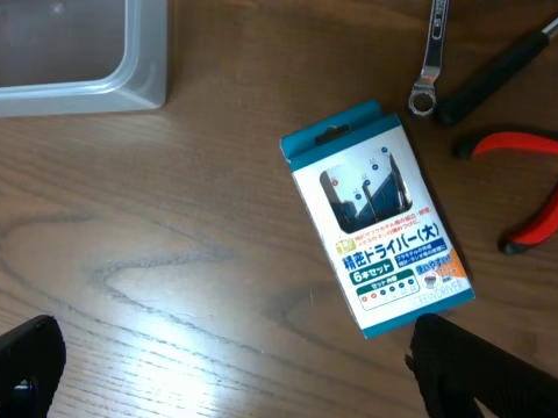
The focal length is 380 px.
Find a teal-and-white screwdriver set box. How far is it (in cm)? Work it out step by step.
Pixel: (392, 251)
Opposite edges: (322, 241), (429, 196)
Size in pixels = sqrt((429 - 322)**2 + (241 - 196)**2) = 116 px
True size ~ 7.4 cm
Distance from the camera = focal length * true size / size in pixels = 380 * 7.4 / 116 = 24.2 cm
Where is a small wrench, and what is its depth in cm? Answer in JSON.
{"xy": [423, 102], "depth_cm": 26.0}
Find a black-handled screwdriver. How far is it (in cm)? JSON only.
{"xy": [459, 105], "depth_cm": 25.0}
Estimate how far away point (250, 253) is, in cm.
28.0
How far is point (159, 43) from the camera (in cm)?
25.5
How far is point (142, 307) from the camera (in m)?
0.291
